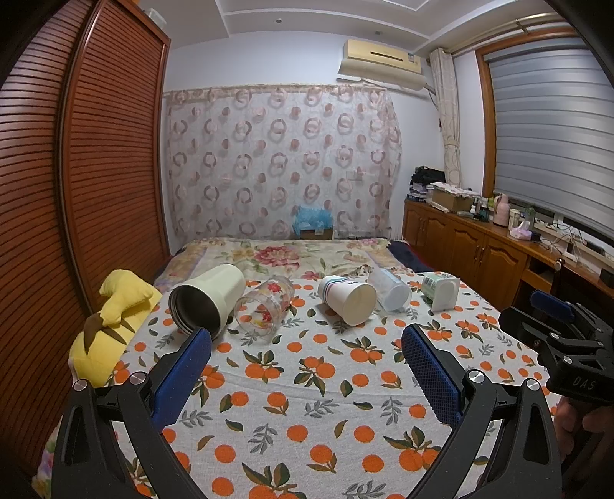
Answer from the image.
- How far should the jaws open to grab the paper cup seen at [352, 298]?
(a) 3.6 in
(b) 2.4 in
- b
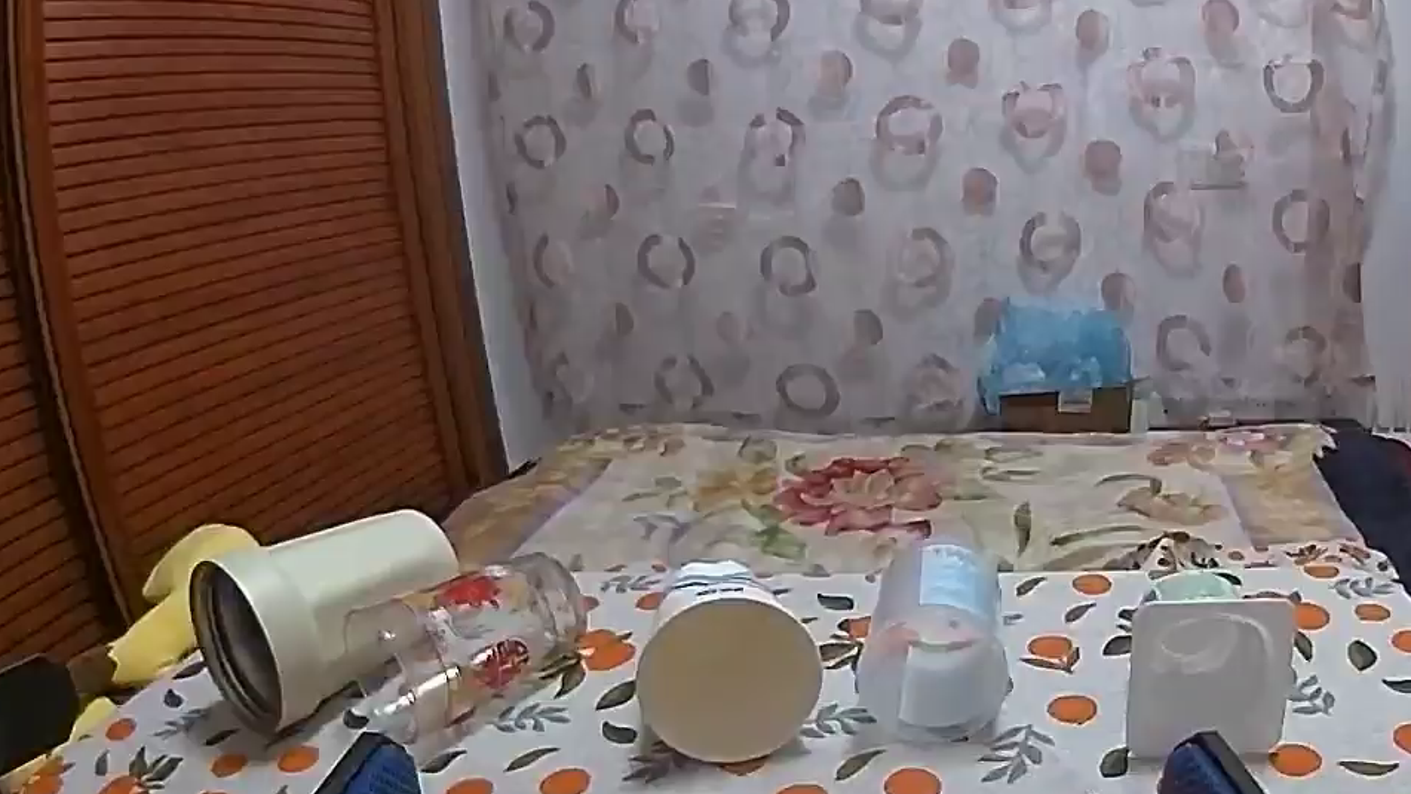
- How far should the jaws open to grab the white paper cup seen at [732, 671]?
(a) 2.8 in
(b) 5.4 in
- a
